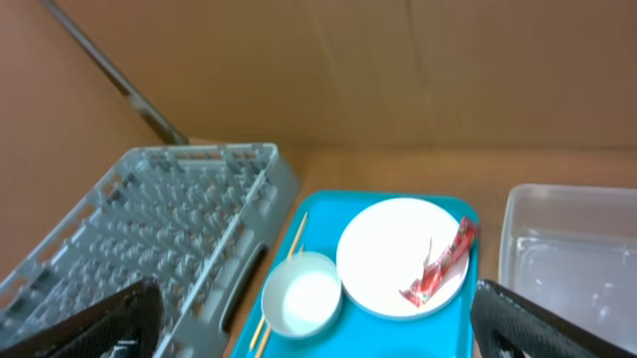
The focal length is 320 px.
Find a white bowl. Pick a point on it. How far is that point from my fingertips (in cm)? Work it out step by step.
Where the fingertips would meet: pixel (314, 296), depth ≈ 9.5 cm
White bowl: pixel (302, 287), depth ≈ 50.0 cm
Forward = object depth − fingertip depth = 50.0 − 9.5 = 40.5 cm
Right of the fingertips ≈ -2.1 cm
Down from the fingertips ≈ 13.6 cm
Total distance = √(forward² + right² + down²) = √(40.5² + (-2.1)² + 13.6²) = 42.8 cm
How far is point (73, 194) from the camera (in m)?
0.860
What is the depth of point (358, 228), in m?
0.523
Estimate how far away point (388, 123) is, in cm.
60.3
